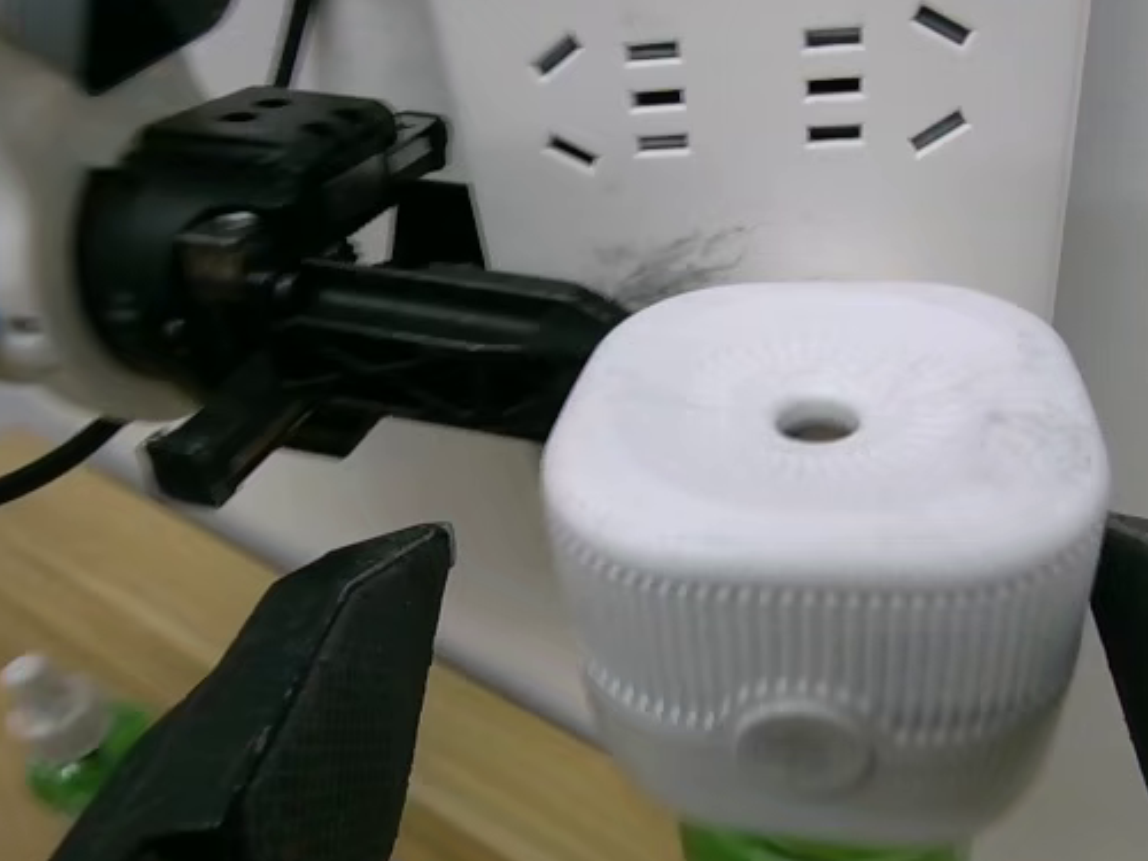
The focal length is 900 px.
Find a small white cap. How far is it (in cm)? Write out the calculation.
Location: (60, 712)
Endpoints: (12, 661), (88, 754)
Apparent size = sqrt((88 - 12)^2 + (754 - 661)^2) = 120 px
Actual size: about 4.3 cm
Distance from the camera = focal length * actual size / apparent size = 900 * 4.3 / 120 = 32.2 cm
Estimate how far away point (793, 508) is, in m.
0.08
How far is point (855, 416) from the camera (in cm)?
9.1
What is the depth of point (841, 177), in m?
0.13
